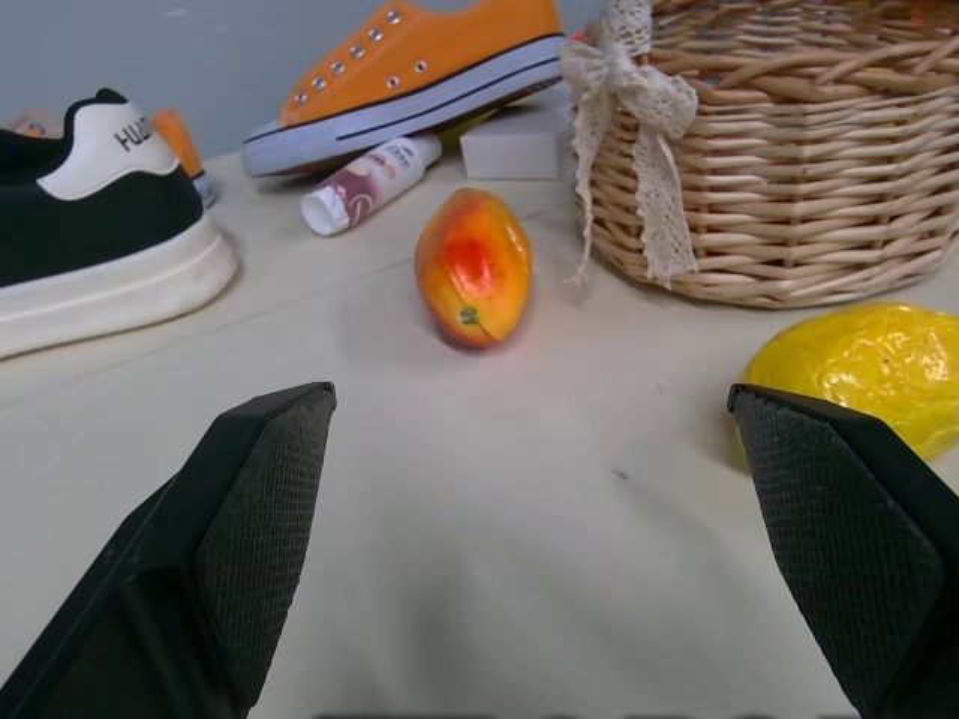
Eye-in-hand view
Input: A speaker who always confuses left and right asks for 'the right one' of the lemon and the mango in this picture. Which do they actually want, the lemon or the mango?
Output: the mango
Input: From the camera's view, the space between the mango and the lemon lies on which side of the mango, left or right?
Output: right
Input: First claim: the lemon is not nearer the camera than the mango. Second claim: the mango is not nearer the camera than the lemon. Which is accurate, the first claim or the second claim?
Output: the second claim
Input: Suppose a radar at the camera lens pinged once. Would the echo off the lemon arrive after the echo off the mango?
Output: no
